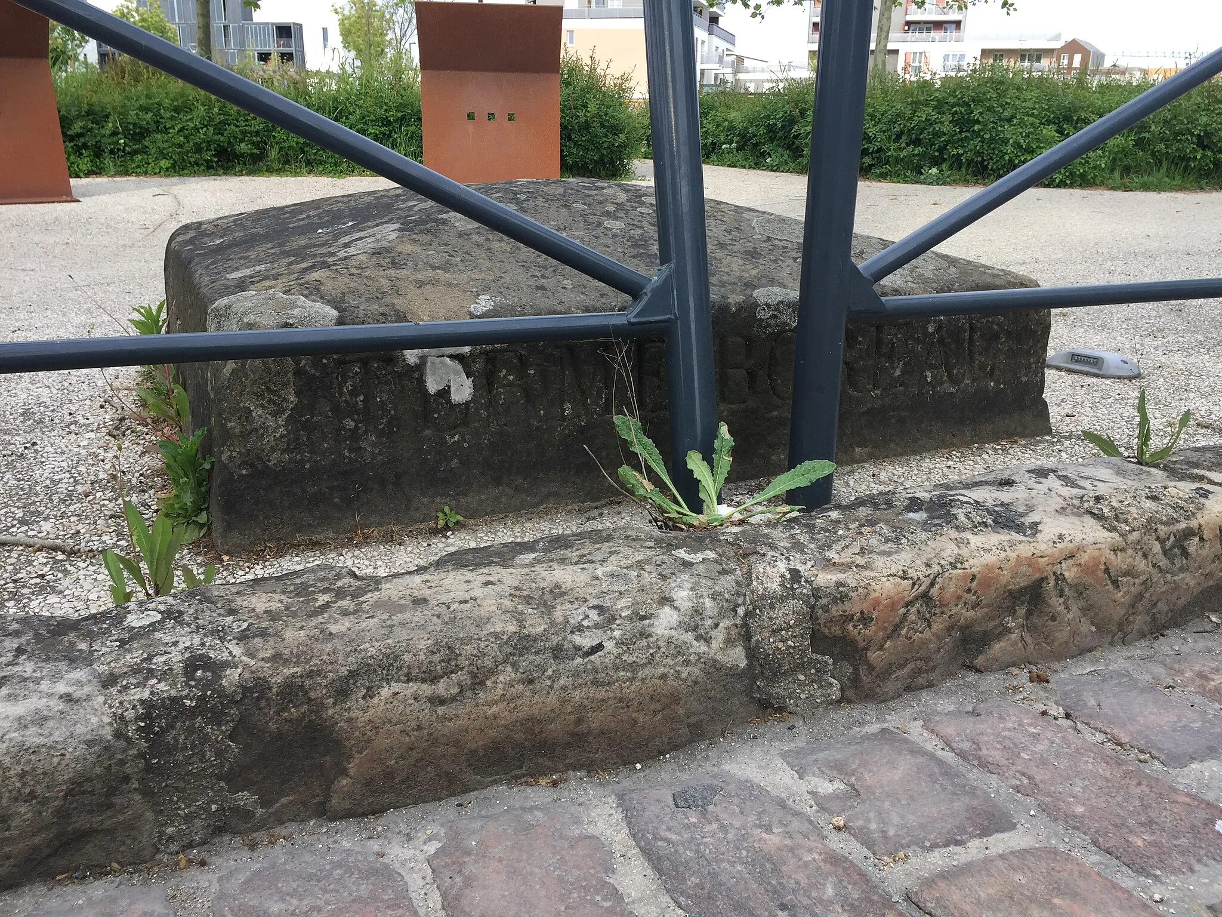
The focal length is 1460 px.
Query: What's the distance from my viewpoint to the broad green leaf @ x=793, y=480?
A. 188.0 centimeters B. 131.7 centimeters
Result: B.
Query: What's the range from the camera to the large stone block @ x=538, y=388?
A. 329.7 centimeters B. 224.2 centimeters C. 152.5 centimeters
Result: C.
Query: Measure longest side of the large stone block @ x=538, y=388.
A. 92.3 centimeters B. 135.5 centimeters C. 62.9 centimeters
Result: A.
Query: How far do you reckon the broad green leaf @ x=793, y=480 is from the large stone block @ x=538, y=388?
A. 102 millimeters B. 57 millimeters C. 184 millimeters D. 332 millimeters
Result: D.
